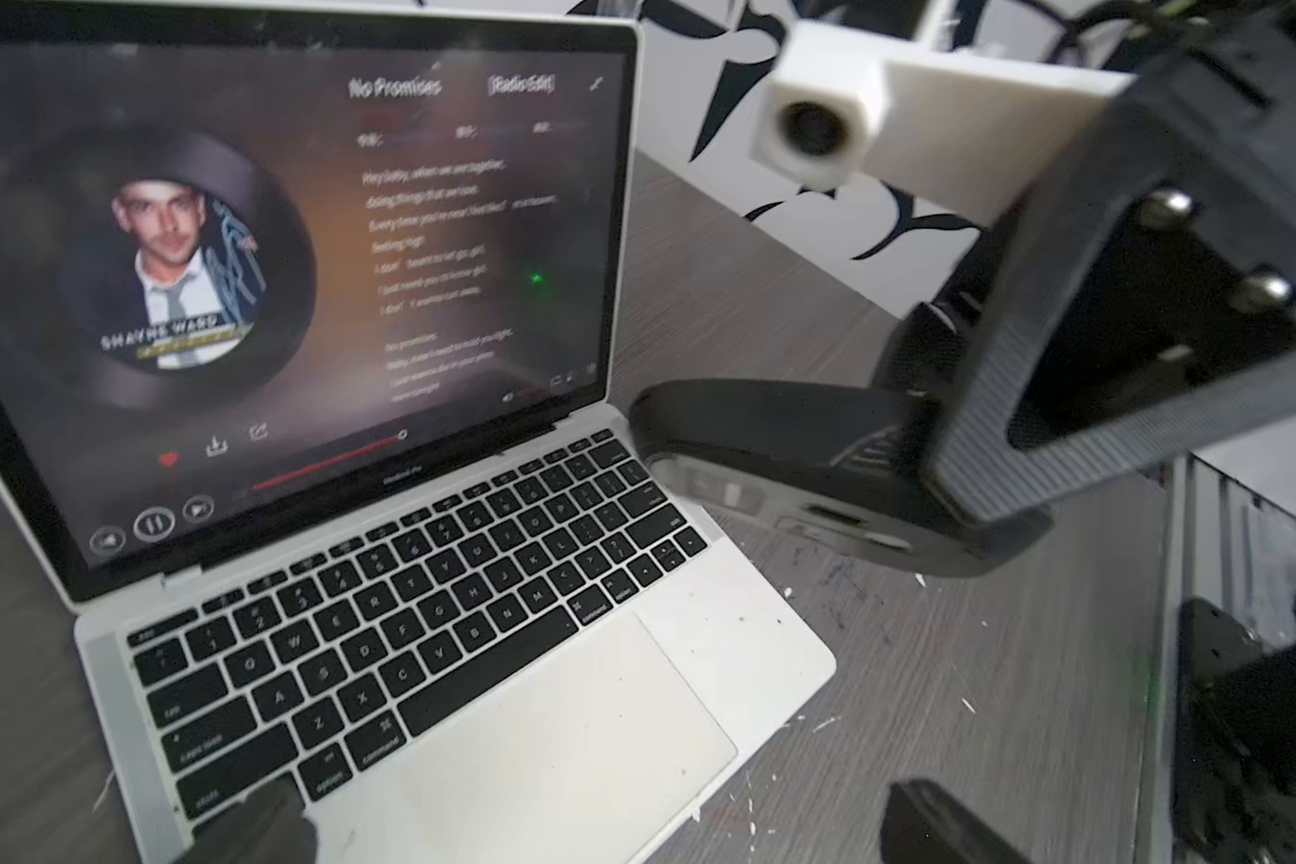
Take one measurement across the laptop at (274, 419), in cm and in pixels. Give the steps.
Physical size ≈ 31.6 cm
Edge pixels: (27, 542), (621, 248)
Apparent size = sqrt((621 - 27)^2 + (542 - 248)^2) = 663 px
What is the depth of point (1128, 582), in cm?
46.7
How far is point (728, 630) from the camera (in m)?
0.345
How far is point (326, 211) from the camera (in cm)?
26.0
